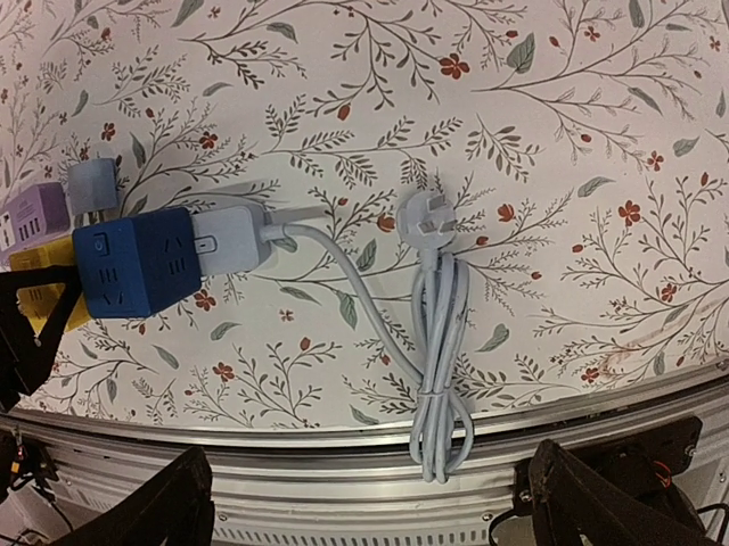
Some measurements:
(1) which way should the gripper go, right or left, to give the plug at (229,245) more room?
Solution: right
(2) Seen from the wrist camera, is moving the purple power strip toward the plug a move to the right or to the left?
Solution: right
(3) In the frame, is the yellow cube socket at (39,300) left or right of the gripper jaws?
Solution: left
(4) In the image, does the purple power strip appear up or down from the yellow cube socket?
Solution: up
